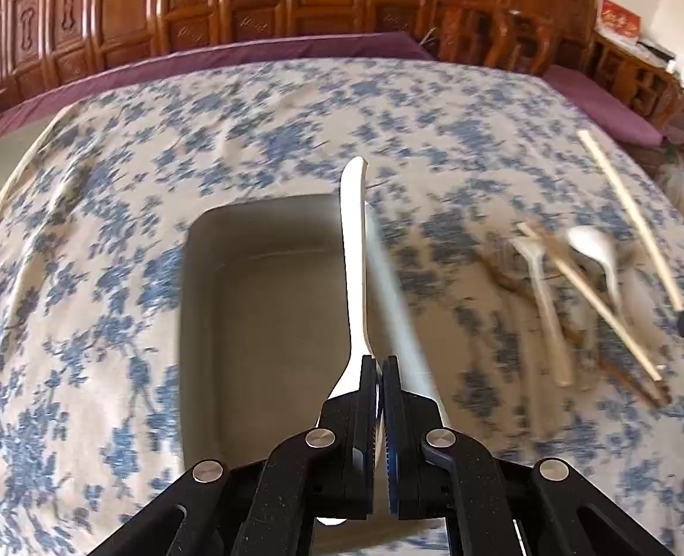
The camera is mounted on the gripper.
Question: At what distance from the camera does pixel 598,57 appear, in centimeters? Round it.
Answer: Approximately 105 cm

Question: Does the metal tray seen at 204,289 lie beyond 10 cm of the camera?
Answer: Yes

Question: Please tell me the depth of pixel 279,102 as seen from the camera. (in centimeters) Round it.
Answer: Approximately 44 cm

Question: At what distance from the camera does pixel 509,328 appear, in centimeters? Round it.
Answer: Approximately 25 cm

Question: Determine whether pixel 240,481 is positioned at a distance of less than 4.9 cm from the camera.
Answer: No

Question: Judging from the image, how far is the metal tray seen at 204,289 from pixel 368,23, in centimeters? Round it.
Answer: Approximately 119 cm

